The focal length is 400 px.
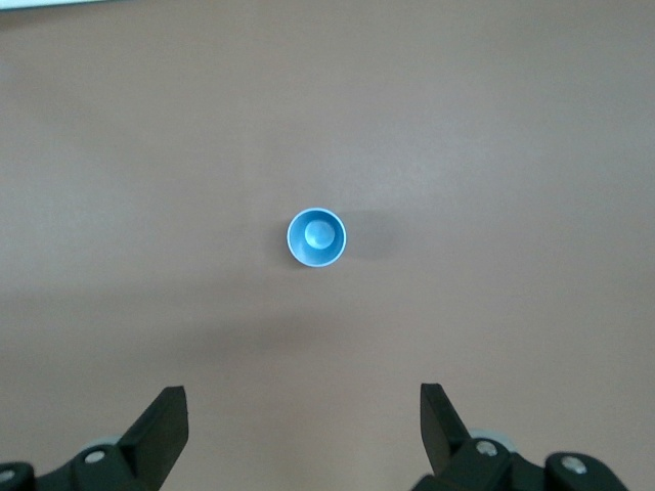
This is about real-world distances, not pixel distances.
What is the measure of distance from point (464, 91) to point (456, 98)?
0.049ft

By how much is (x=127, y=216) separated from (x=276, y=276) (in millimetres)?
262

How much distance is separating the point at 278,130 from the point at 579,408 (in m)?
0.662

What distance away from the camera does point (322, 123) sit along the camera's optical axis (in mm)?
617

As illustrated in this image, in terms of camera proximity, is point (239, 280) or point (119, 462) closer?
point (119, 462)

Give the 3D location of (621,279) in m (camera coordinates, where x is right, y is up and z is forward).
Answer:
(0.462, -0.052, 0.622)

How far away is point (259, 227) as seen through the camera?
0.637 metres

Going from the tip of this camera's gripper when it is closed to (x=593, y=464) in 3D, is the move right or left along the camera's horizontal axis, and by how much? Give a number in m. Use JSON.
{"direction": "right", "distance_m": 0.073}

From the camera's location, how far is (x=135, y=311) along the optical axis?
0.654 metres

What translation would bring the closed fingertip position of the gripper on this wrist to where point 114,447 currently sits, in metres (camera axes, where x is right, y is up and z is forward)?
(-0.048, 0.005, -0.058)

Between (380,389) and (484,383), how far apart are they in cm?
17.0

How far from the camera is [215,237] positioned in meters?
0.640

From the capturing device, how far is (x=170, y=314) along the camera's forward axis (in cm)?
65.2

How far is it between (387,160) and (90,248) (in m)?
0.504

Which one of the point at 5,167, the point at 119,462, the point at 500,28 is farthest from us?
the point at 5,167

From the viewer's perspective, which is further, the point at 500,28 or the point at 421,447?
the point at 421,447

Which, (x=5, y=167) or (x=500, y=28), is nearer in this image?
(x=500, y=28)

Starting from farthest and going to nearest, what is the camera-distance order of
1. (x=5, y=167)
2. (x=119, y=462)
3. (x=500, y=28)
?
(x=5, y=167)
(x=500, y=28)
(x=119, y=462)

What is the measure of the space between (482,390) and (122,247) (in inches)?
24.96

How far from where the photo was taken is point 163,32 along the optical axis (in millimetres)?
612

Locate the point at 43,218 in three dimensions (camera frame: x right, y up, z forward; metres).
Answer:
(-0.472, 0.047, 0.646)

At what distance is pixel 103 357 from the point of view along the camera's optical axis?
663 millimetres

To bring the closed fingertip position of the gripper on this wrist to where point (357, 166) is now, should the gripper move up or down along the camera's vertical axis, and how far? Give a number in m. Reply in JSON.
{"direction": "up", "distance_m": 0.187}

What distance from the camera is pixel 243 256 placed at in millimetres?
642

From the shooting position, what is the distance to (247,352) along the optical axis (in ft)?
2.144

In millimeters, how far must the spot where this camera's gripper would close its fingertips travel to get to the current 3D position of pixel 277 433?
565

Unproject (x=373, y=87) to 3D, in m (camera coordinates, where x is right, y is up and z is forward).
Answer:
(0.066, 0.246, 0.609)
